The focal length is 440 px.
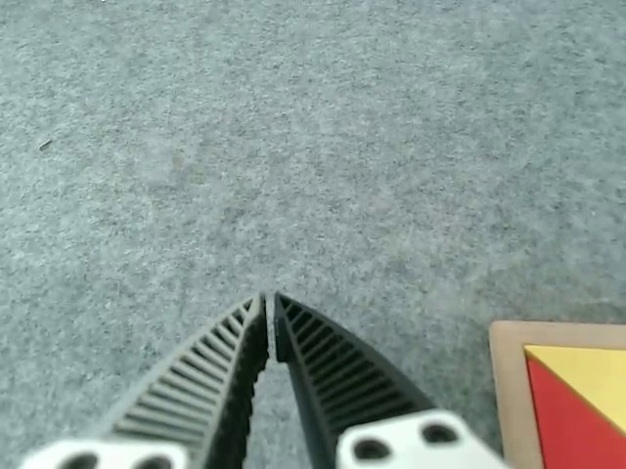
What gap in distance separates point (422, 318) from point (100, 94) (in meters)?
0.246

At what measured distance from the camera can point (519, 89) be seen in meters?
0.253

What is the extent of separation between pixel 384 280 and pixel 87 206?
0.534ft

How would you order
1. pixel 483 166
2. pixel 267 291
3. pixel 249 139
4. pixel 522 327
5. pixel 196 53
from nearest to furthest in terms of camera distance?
pixel 522 327
pixel 267 291
pixel 483 166
pixel 249 139
pixel 196 53

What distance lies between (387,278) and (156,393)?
0.422 ft

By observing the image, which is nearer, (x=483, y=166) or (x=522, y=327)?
(x=522, y=327)

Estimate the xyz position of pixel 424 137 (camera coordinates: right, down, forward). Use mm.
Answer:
(61, -54, 241)

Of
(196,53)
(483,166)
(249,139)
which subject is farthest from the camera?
(196,53)

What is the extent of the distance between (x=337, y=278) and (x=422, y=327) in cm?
4.2

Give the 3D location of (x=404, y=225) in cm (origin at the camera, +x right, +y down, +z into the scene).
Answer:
(4.4, -0.6, 21.3)

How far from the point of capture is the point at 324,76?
276 millimetres

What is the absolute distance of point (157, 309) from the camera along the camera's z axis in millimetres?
202

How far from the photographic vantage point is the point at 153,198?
237 millimetres

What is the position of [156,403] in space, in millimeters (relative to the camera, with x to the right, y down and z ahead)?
(-31, 32, 86)

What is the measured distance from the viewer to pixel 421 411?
0.080 metres

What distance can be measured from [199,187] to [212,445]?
17.8cm

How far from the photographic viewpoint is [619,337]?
0.549 ft

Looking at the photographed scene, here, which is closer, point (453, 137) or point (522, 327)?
point (522, 327)

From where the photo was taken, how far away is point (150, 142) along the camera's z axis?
0.260 metres

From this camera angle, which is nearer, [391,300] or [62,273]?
[391,300]

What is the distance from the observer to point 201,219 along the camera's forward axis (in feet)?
0.743

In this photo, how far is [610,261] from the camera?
19.2 cm

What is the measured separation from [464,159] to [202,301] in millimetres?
150
